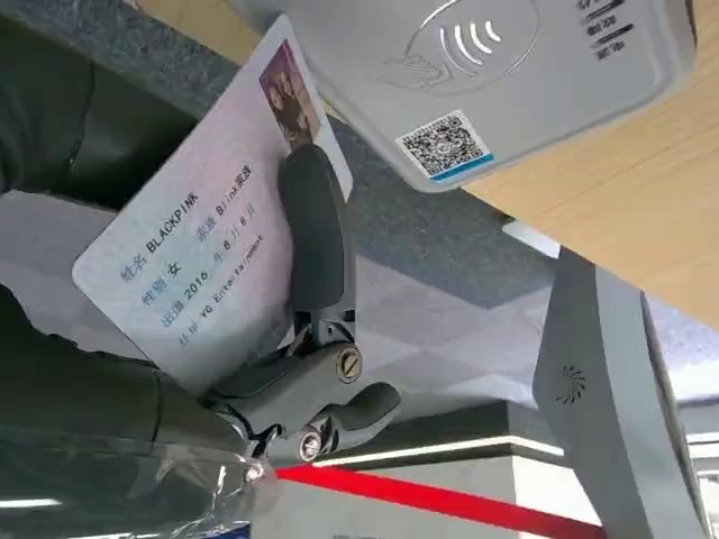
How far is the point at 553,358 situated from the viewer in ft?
4.08

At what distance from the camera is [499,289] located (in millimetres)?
1872

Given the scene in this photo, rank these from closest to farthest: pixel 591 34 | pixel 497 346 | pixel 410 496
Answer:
pixel 591 34 < pixel 410 496 < pixel 497 346

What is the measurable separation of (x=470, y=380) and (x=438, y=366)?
0.965 ft

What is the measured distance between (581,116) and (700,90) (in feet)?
0.20

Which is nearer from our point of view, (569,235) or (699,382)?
(569,235)

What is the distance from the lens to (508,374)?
106.91 inches

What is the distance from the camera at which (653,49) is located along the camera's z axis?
12.5cm

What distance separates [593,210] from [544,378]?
1.11 metres

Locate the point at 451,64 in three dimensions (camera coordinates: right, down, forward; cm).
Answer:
(2.3, -5.3, 12.8)

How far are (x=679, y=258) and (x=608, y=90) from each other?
164 millimetres

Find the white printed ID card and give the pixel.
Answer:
[196, 258]

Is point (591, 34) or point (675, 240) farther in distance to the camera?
point (675, 240)

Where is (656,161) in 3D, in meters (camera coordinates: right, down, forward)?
(0.115, -0.042, 0.200)

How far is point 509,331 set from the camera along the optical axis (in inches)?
87.27

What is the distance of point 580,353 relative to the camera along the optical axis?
3.915 ft

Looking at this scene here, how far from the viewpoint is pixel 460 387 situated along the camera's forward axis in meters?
2.97

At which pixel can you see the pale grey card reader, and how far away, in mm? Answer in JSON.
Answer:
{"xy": [490, 67], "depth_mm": 129}

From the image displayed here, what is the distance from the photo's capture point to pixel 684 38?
4.91 inches
